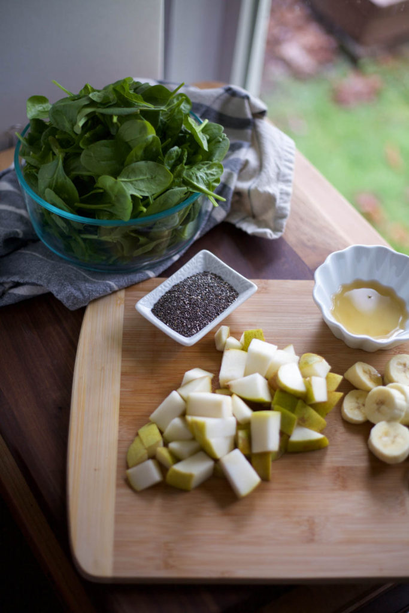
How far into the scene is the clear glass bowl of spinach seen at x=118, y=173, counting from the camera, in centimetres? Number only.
71.1

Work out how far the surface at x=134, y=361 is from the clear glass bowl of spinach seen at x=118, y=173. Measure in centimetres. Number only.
16.3

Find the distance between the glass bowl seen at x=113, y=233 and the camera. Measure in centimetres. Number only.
72.3

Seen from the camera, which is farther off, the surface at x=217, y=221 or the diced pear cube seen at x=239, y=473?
surface at x=217, y=221

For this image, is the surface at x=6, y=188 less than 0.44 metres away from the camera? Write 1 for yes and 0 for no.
0

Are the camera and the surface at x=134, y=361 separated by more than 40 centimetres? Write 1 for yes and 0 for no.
1

